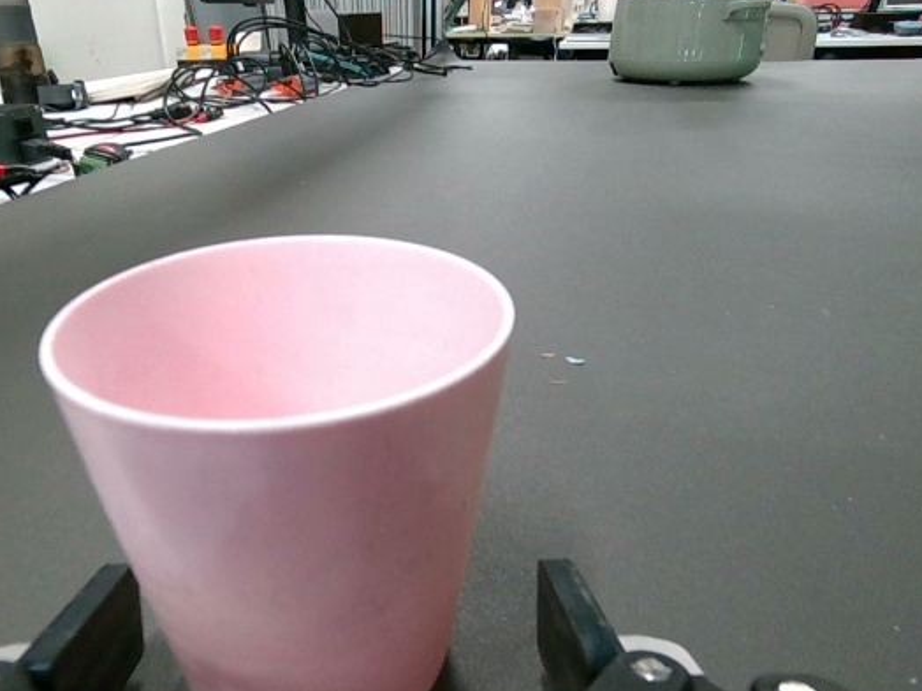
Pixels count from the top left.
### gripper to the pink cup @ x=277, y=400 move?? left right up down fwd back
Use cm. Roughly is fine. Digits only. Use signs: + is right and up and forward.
-1, +5, -1

